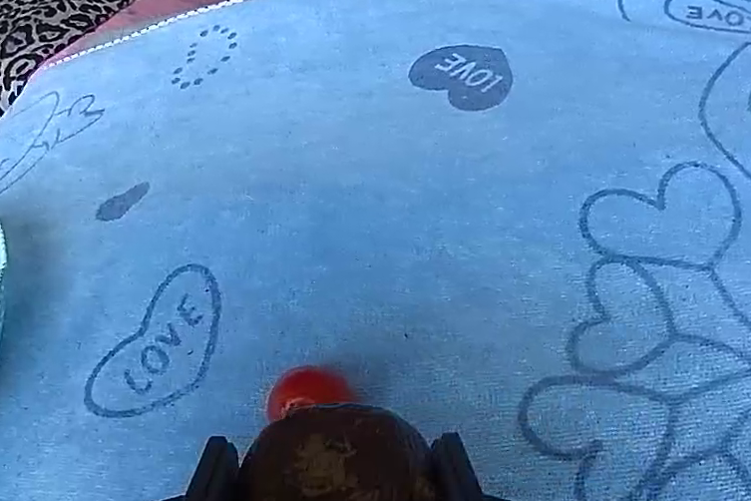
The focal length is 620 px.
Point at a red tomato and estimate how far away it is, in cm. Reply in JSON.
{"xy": [308, 386], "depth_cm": 19.7}
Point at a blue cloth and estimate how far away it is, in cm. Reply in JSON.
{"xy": [729, 291], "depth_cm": 19.7}
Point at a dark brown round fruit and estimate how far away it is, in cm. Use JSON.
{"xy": [336, 499], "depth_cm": 10.5}
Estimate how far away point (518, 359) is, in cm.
20.8
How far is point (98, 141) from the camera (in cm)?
41.4
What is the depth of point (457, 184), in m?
0.281
